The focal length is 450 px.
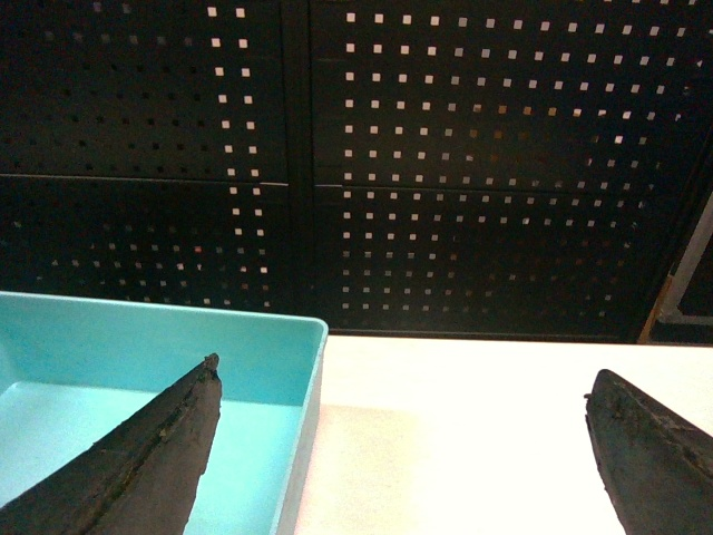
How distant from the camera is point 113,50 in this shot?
60.7 centimetres

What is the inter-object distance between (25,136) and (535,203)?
0.80 m

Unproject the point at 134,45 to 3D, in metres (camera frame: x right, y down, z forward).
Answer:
(-0.313, -0.315, 0.603)

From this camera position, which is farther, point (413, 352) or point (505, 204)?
point (505, 204)

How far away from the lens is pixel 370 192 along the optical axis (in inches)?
28.03

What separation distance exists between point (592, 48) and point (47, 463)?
2.561 ft

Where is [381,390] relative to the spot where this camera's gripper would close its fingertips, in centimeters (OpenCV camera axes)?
(0.8, 9.0, 33.8)

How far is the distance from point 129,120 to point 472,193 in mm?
535

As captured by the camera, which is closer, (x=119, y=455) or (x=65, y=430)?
(x=119, y=455)

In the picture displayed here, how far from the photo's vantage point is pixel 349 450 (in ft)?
1.25

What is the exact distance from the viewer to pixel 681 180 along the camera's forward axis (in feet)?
2.35

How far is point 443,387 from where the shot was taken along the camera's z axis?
1.470 ft

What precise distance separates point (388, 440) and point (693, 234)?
672 mm

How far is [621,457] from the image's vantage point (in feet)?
0.28

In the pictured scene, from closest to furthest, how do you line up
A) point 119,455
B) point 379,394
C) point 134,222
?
point 119,455 → point 379,394 → point 134,222

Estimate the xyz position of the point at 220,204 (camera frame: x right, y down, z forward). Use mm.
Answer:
(-234, -117, 724)

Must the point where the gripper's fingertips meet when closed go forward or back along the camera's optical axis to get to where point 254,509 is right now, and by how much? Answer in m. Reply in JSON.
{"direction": "forward", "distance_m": 0.240}

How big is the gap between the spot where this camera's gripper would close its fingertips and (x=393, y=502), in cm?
28.7

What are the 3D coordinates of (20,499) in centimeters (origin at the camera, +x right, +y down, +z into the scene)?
(-4.8, 3.1, 6.2)

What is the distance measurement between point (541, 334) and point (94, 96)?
2.785ft

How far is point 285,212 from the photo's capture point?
729 millimetres

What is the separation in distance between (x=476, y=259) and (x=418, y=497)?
0.50 metres

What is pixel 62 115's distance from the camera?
2.148 feet

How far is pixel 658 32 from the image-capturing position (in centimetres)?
60.2

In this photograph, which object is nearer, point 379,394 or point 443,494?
point 443,494

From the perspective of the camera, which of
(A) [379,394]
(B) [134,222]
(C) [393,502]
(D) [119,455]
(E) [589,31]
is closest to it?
(D) [119,455]

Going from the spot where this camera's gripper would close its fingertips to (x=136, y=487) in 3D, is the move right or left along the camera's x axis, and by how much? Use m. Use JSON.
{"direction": "left", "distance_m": 0.044}
